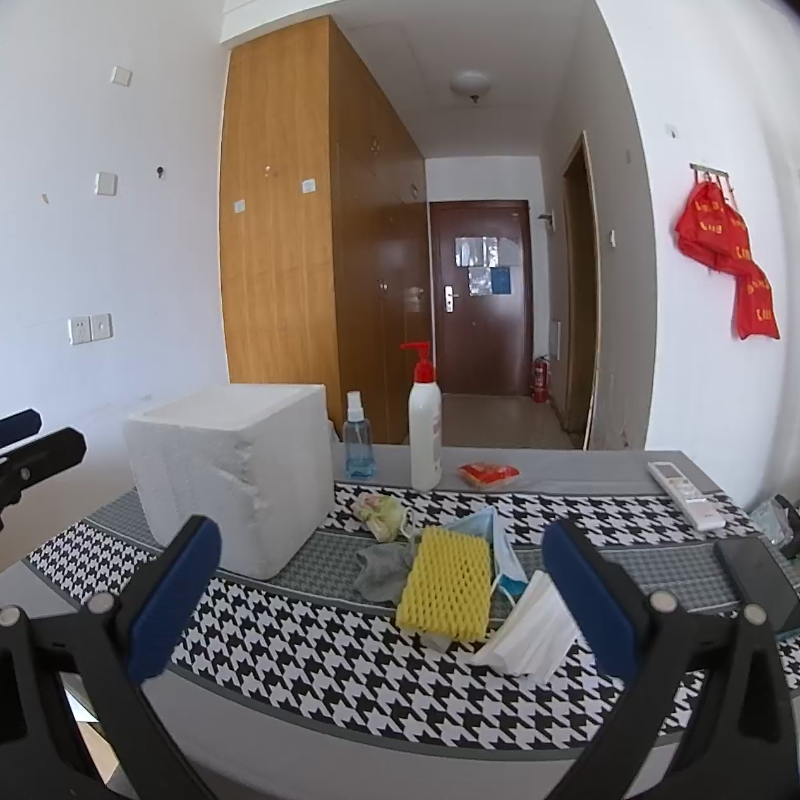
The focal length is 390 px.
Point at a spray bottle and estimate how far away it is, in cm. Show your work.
Location: (423, 402)
Edges: (419, 342), (430, 489)
Span in pixels = sqrt((430 - 419)**2 + (489 - 342)**2) = 147 px
True span ~ 19.7 cm
Distance = focal length * true span / span in pixels = 390 * 19.7 / 147 = 52.3 cm
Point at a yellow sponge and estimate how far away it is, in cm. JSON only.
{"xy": [444, 598], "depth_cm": 27.8}
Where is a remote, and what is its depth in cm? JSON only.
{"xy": [697, 507], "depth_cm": 35.2}
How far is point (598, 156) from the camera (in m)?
1.457
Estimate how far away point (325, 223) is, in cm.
146.1
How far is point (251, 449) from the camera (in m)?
0.313
